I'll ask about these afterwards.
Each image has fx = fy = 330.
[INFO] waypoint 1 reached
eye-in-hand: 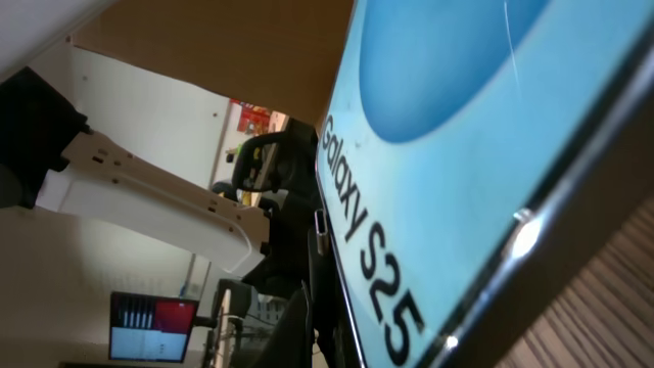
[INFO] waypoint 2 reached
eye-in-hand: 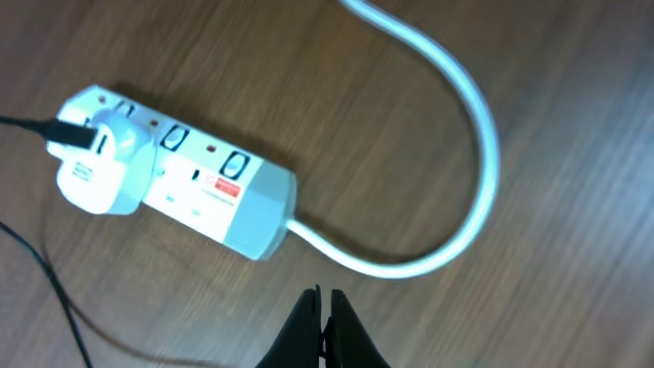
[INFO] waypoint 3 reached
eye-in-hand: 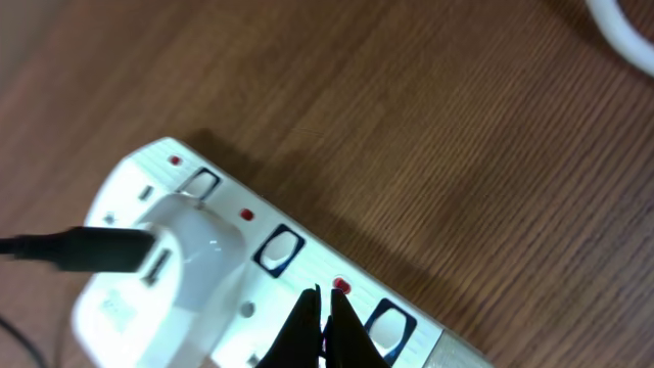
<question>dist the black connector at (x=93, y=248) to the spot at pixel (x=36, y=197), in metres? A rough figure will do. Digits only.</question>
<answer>0.2</answer>
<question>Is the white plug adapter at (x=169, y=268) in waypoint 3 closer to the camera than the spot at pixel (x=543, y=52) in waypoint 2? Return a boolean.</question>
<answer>true</answer>
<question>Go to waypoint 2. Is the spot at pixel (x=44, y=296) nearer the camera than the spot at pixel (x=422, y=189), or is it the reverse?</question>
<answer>spot at pixel (x=422, y=189)</answer>
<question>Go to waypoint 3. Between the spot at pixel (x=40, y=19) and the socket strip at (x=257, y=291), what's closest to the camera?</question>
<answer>socket strip at (x=257, y=291)</answer>
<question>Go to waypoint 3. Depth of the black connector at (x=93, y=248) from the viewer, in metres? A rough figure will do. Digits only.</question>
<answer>0.1</answer>
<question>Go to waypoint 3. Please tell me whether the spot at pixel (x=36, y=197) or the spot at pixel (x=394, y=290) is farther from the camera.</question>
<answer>spot at pixel (x=36, y=197)</answer>
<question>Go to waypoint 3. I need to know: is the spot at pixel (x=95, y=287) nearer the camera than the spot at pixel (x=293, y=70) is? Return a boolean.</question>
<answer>true</answer>
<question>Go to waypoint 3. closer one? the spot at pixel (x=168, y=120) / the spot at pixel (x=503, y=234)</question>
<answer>spot at pixel (x=503, y=234)</answer>
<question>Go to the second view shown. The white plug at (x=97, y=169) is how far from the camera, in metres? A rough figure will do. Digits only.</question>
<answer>0.2</answer>
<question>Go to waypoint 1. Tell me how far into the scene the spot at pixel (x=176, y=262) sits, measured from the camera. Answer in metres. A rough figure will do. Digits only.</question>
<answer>2.5</answer>
